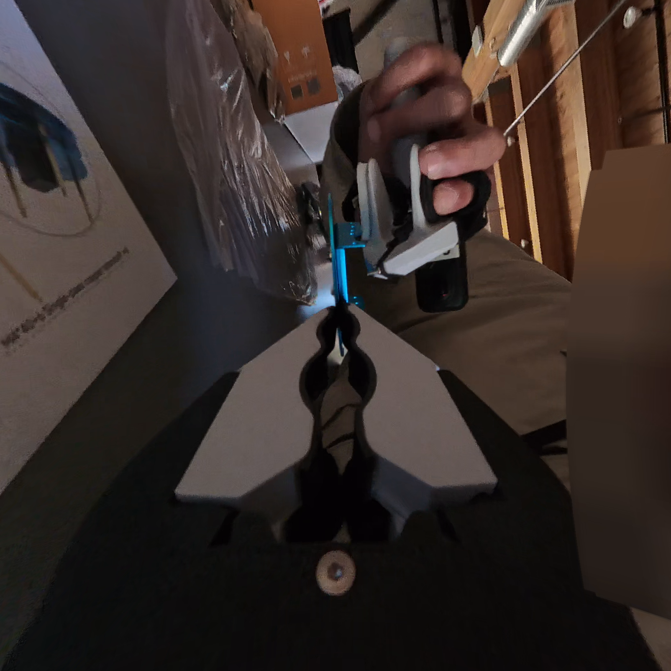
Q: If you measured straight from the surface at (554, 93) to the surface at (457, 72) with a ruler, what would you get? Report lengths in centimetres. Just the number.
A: 546.4
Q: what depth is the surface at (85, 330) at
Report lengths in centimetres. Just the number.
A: 10.4
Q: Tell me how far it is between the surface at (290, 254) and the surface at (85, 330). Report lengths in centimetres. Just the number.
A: 29.4
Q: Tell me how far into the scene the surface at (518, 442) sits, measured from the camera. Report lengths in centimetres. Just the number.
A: 7.3
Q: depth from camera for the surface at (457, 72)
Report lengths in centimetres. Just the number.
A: 20.9
